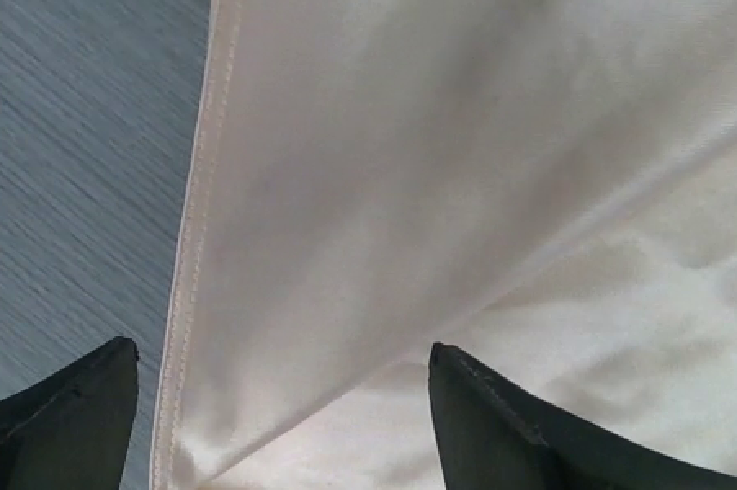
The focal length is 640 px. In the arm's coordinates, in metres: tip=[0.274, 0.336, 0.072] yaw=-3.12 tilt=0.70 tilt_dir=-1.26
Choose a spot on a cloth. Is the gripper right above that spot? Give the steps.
Cloth: at (505, 121)
Spot straight below the gripper: (323, 307)
Error right in the picture ≈ 0.050 m
Error up in the picture ≈ 0.057 m
Picture right, in the arm's axes = (cos(yaw), sin(yaw)) = (cos(-3.12), sin(-3.12)) = (-1.000, -0.022)
Picture up, in the arm's axes = (-sin(yaw), cos(yaw)) = (0.022, -1.000)
Move = error right × picture right + error up × picture up = 0.050 × (-1.000, -0.022) + 0.057 × (0.022, -1.000) = (-0.049, -0.058) m
Goal = tip + move = (0.274, 0.336) + (-0.049, -0.058) = (0.225, 0.278) m
Length of the move = √((-0.049)² + (-0.058)²) = 0.076 m
Lined up (within 0.02 m)? 0.076 ≥ 0.02, so no
